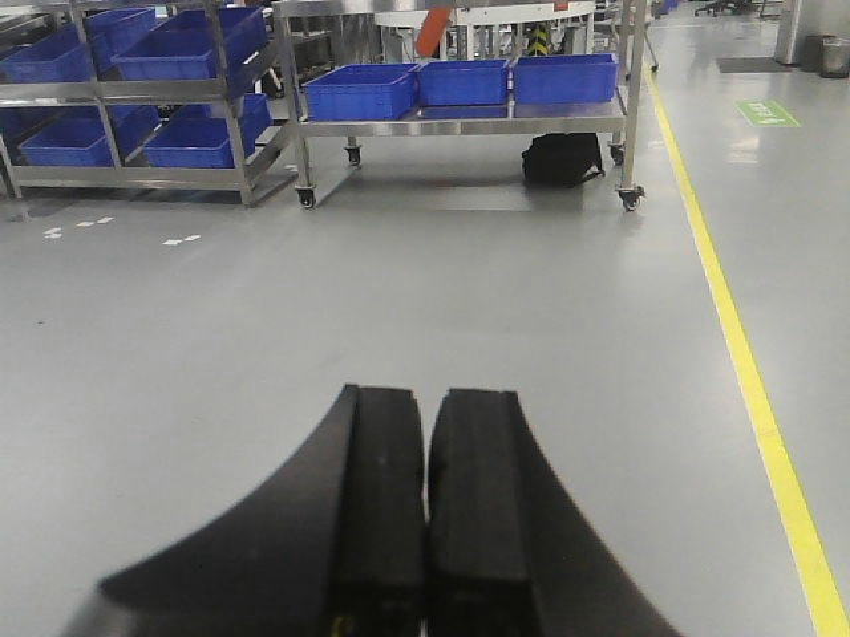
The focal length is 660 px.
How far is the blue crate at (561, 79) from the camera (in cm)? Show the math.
True size ≈ 41.5 cm
Edge pixels: (514, 81), (615, 77)
Size in pixels = √((615 − 514)² + (81 − 77)²) = 101 px
Distance from the camera = focal length × true size ÷ size in pixels = 660 × 41.5 ÷ 101 = 271.2 cm
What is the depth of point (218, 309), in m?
2.104
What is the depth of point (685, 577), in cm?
113.7
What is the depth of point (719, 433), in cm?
145.5
